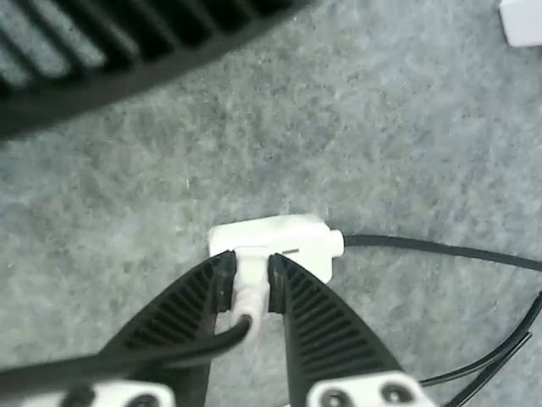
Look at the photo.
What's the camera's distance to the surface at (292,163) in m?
about 0.161 m
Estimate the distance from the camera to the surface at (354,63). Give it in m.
about 0.154 m
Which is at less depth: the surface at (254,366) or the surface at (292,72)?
the surface at (292,72)
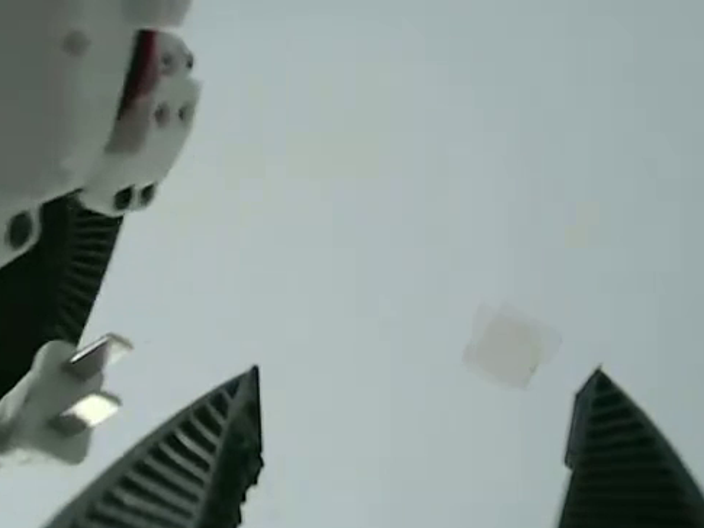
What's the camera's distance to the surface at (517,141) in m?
about 0.563 m
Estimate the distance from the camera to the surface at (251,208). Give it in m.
about 0.637 m
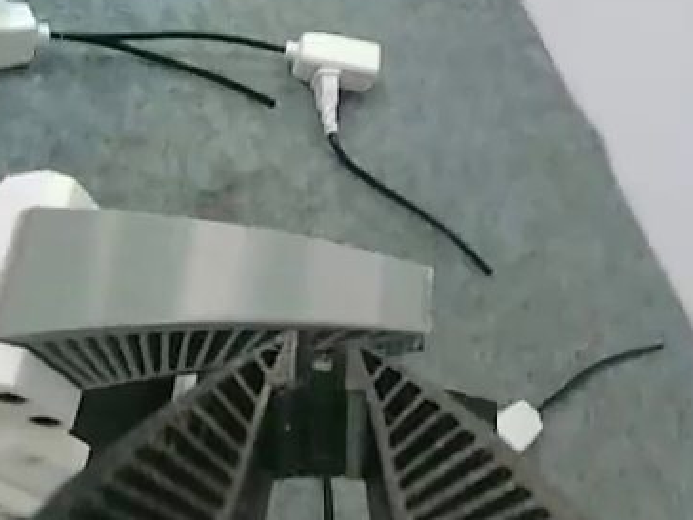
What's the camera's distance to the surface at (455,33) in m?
about 0.592 m
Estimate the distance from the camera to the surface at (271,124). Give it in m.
about 0.494 m
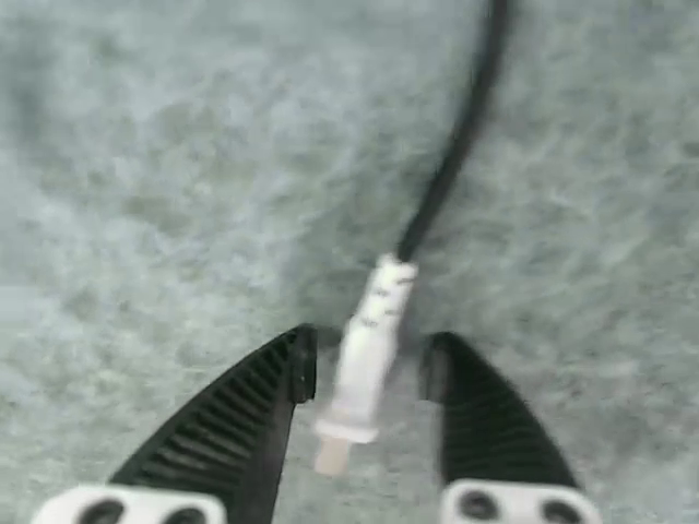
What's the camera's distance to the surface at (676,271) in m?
about 0.107 m
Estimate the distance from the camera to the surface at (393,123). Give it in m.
about 0.094 m
